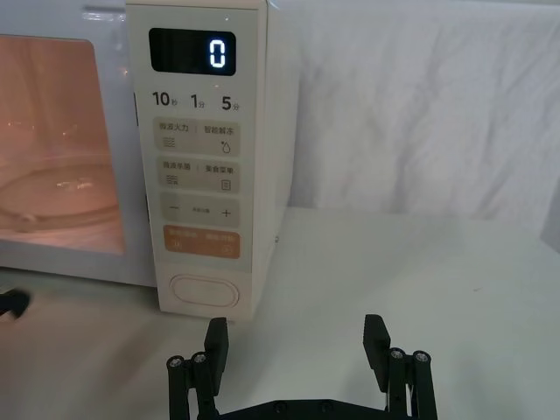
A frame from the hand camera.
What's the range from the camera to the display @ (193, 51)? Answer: About 20.3 centimeters
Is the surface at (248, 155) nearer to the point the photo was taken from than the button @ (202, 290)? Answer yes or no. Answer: Yes
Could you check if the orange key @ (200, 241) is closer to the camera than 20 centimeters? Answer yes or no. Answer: No
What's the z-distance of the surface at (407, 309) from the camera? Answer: About 33.7 centimeters
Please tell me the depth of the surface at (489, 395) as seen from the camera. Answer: About 25.5 centimeters
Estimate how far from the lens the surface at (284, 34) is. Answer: About 28.1 centimeters
